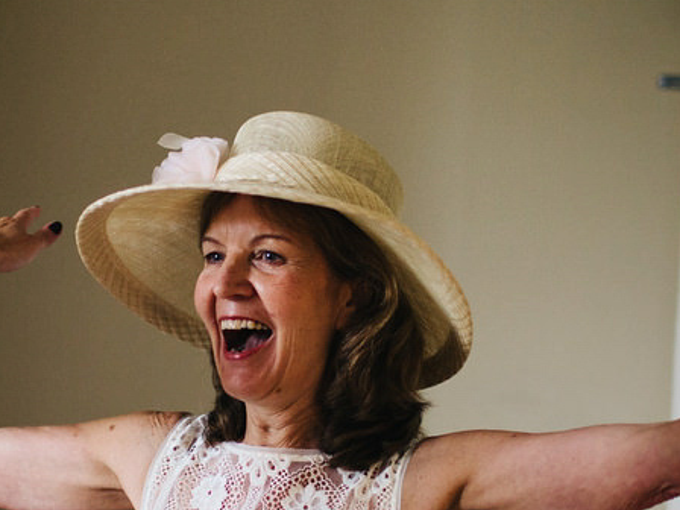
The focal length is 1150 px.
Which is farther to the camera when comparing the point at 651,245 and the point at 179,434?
the point at 651,245

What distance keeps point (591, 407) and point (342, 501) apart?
1.68 m

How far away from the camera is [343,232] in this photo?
1.46 metres

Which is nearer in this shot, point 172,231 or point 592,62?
point 172,231

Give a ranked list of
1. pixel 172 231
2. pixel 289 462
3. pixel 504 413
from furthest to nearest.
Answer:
pixel 504 413
pixel 172 231
pixel 289 462

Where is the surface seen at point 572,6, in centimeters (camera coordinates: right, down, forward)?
(58, -63, 297)

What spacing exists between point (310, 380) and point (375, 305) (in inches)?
5.1

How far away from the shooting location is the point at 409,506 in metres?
1.33

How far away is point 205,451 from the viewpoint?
1.44 meters

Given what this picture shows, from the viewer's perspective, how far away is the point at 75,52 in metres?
2.90

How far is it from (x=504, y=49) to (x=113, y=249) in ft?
5.10

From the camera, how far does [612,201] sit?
2943mm

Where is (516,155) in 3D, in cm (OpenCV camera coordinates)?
(44, -25, 294)

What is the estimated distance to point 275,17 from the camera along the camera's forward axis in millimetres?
2935

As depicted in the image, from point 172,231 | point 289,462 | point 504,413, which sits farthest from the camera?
point 504,413

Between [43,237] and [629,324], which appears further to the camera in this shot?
[629,324]

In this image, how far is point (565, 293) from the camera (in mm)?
2916

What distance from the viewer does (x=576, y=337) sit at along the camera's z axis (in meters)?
2.91

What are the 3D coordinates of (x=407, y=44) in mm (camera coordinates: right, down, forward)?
(167, -531, 2946)

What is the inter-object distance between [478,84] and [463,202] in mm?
303

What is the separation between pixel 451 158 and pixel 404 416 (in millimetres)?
1578

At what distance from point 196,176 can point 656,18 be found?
189cm

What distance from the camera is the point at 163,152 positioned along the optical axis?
292 cm
